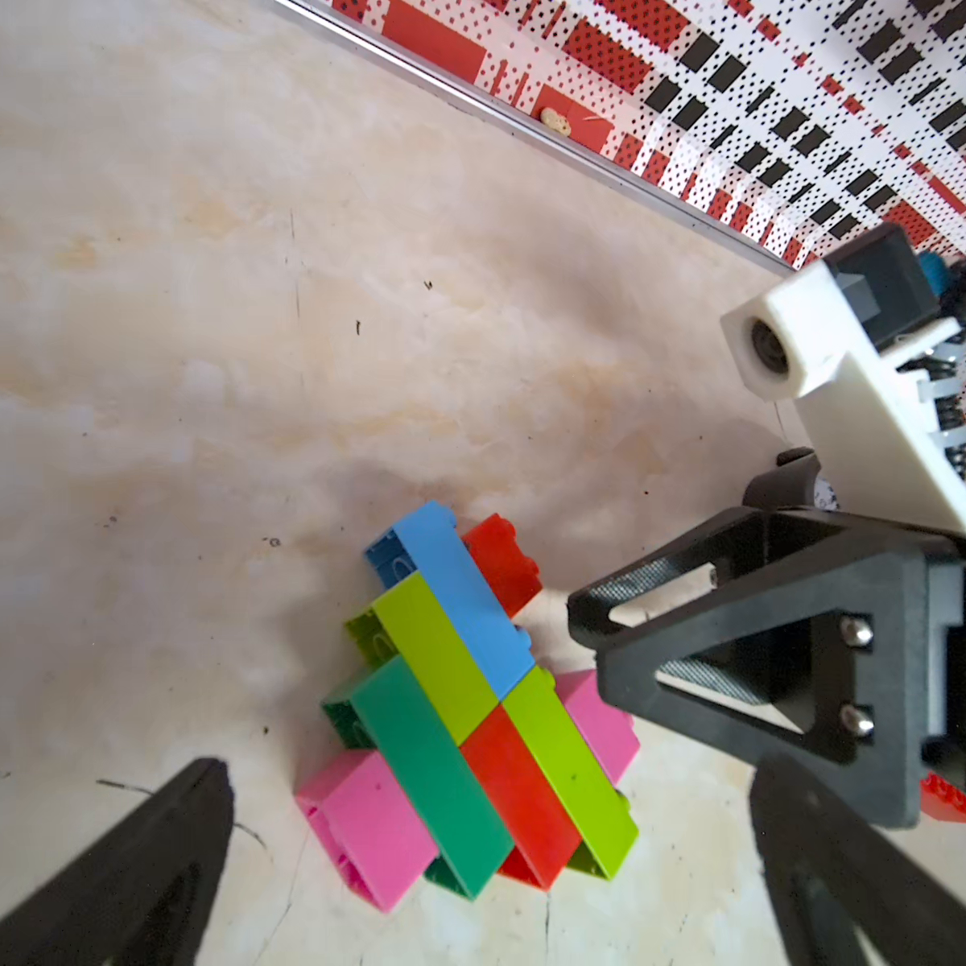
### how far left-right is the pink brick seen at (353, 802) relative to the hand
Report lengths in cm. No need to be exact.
4 centimetres to the left

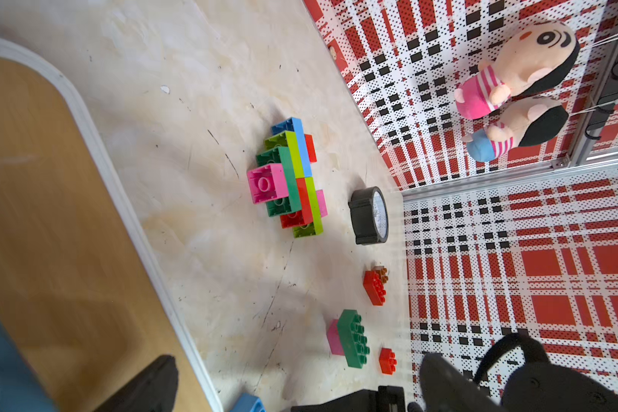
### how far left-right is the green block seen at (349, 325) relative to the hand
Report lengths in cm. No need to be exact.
7 centimetres to the right

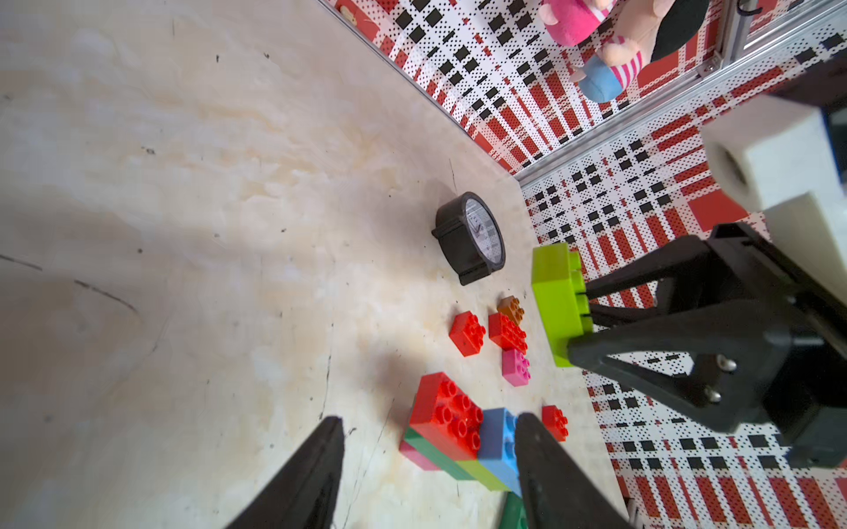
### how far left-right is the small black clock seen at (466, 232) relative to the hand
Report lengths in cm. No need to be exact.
4 centimetres to the right

